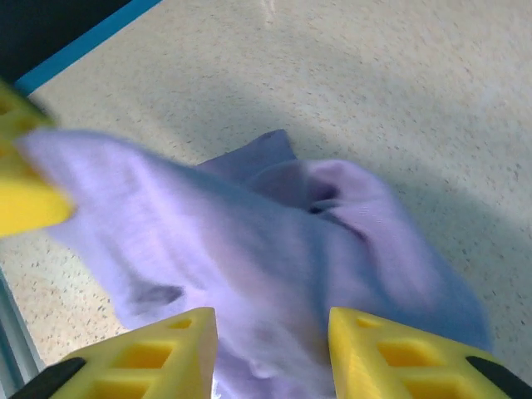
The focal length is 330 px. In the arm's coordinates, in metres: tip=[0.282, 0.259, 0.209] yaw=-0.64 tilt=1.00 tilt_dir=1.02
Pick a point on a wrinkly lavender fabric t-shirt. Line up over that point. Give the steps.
Wrinkly lavender fabric t-shirt: pixel (268, 237)
Spot straight below the gripper: (272, 323)
Offset right in the picture ≈ -0.001 m
Offset up in the picture ≈ 0.026 m
Picture right, in the arm's axes = (cos(yaw), sin(yaw)) = (cos(-0.64), sin(-0.64)) = (0.802, -0.597)
Picture up, in the arm's axes = (-sin(yaw), cos(yaw)) = (0.597, 0.802)
Move = offset right * picture right + offset up * picture up = -0.001 * (0.802, -0.597) + 0.026 * (0.597, 0.802) = (0.015, 0.021) m
Goal = tip + move = (0.282, 0.259) + (0.015, 0.021) = (0.297, 0.280) m
Distance to move = sqrt(0.015^2 + 0.021^2) = 0.026 m
Already lined up (within 0.02 m)? 0.026 >= 0.02, so no
